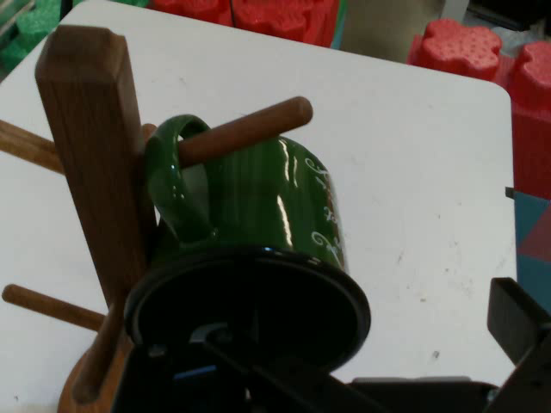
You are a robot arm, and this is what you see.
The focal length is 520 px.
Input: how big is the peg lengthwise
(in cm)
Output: I'd put the peg at 4.5 cm.
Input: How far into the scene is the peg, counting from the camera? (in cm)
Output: Close to 16.0 cm.
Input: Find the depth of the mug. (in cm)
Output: Estimated at 17.8 cm.
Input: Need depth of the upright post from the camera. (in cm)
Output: 15.6 cm from the camera.
